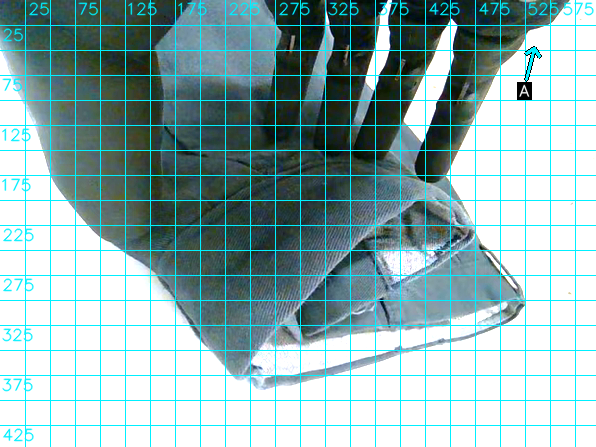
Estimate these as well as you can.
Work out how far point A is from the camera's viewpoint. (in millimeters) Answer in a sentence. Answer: Point A has a depth from the camera of 600 millimetres.
